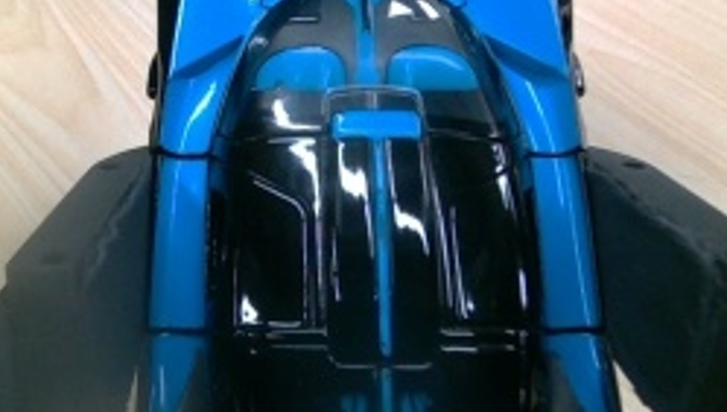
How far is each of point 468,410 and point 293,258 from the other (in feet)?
0.092

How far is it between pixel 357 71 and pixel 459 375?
1.58 inches

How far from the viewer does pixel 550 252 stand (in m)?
0.084

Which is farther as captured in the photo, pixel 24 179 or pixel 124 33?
pixel 124 33

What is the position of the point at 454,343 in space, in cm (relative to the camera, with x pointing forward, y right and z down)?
(8.1, 1.1, 1.7)

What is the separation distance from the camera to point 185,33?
8.3 centimetres

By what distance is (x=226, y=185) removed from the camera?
0.081 metres

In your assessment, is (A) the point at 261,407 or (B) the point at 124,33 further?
(B) the point at 124,33

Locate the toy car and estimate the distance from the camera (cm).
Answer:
(369, 182), 8.0 cm

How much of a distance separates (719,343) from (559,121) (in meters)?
0.031

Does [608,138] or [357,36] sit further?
[608,138]

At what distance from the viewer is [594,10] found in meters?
0.278

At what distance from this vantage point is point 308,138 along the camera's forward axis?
0.264 ft

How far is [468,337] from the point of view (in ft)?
0.266

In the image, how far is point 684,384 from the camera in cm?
7.2

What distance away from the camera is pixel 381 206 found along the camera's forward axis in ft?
0.262

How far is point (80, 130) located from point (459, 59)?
0.214 meters

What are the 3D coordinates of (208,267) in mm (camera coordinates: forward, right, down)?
(79, -19, 8)
